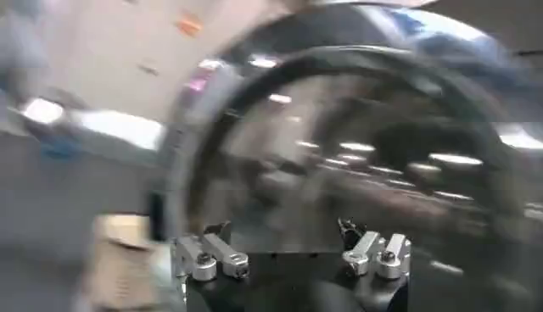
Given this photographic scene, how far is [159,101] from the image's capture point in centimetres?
172.6
